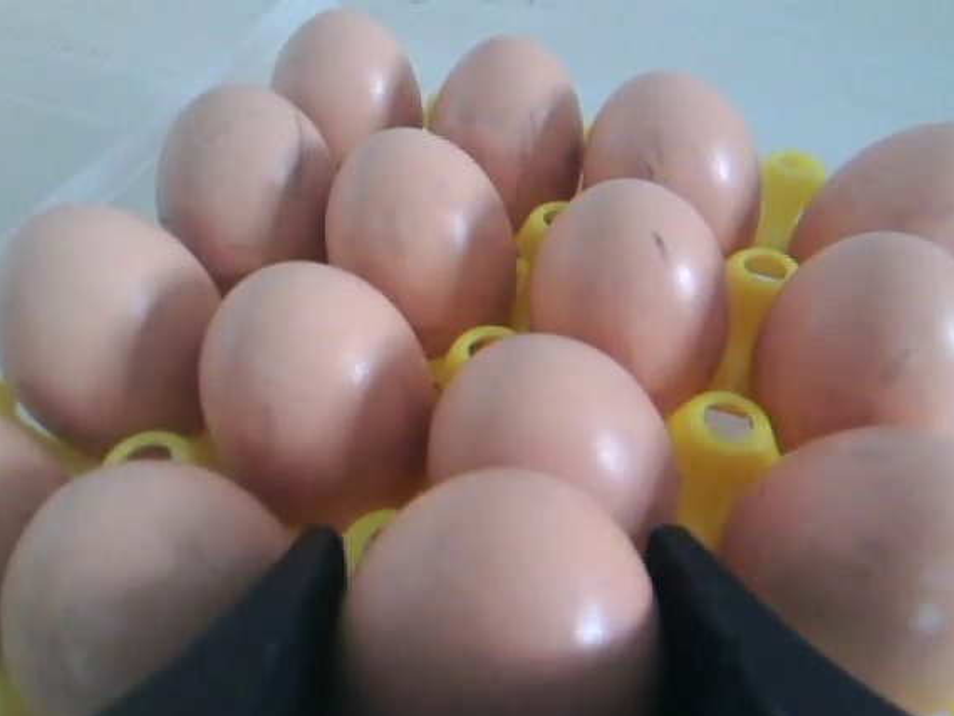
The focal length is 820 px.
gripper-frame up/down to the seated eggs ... up by 23 millimetres
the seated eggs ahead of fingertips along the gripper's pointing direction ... 7 millimetres
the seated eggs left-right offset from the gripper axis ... right by 7 millimetres
